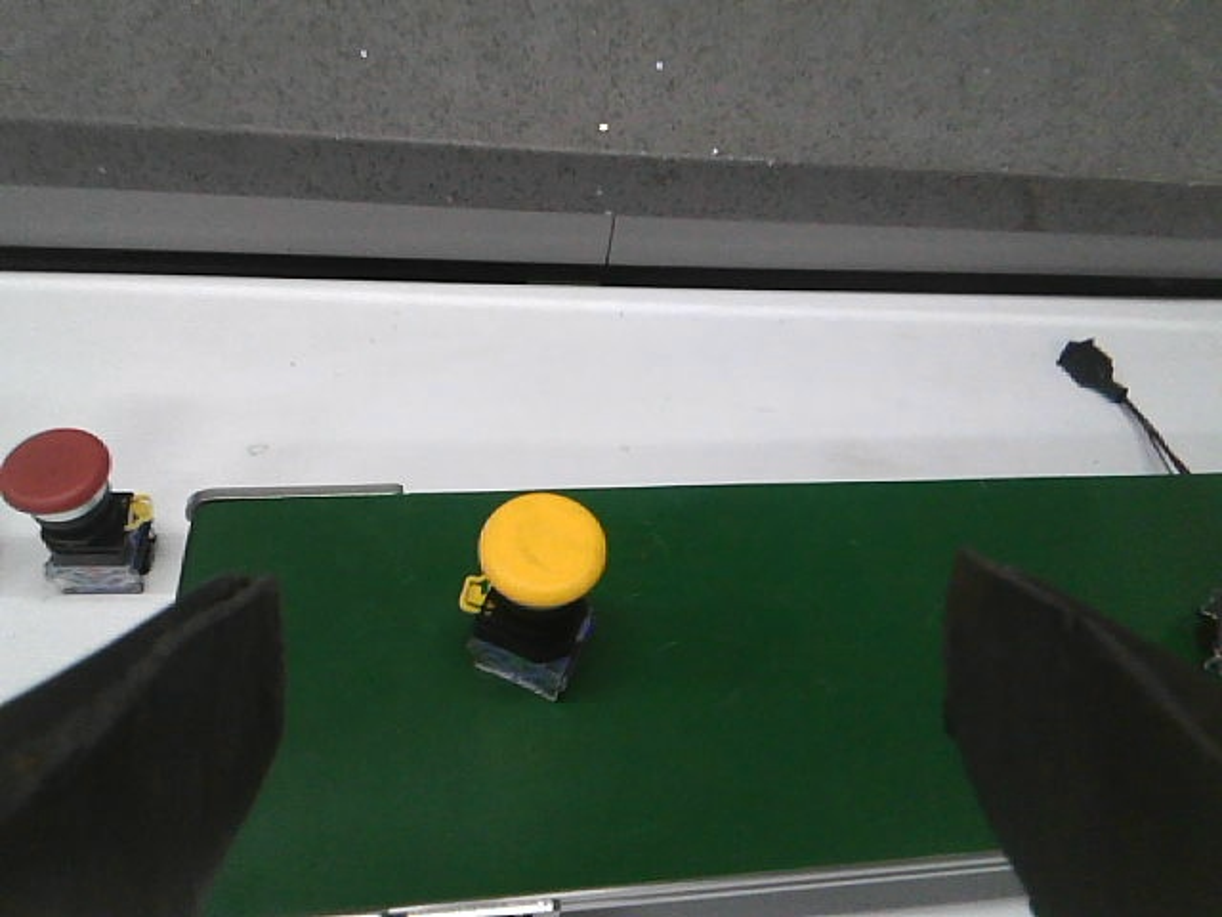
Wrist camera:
(1) If I add a logo on one half, which half makes it overlap the red button at (58, 469), right or left?
Solution: Left.
(2) If the arm swaps the places of the yellow button at (541, 543) and the red button at (58, 469), which way does the yellow button at (541, 543) travel in the image, right or left?
Solution: Left.
